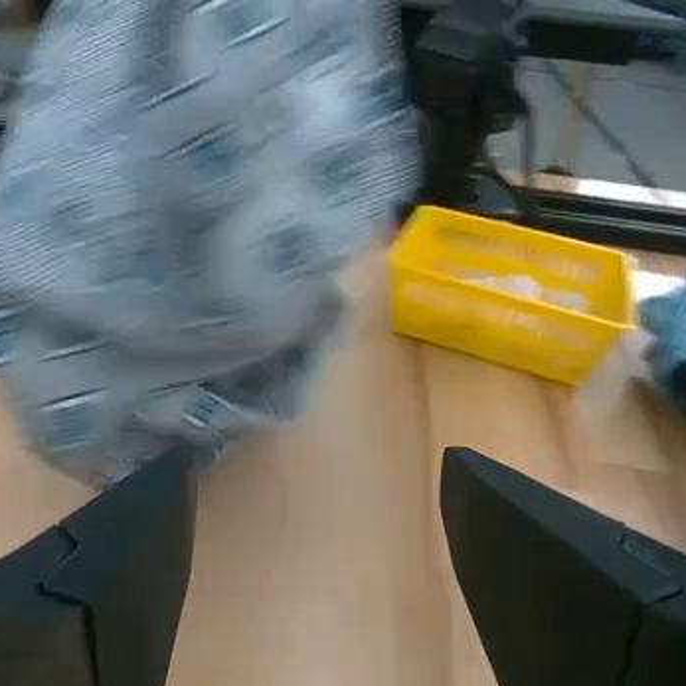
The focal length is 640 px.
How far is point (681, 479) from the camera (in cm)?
35.5
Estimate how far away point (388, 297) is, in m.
0.486
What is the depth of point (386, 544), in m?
0.303
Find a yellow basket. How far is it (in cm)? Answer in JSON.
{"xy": [457, 250], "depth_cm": 49.3}
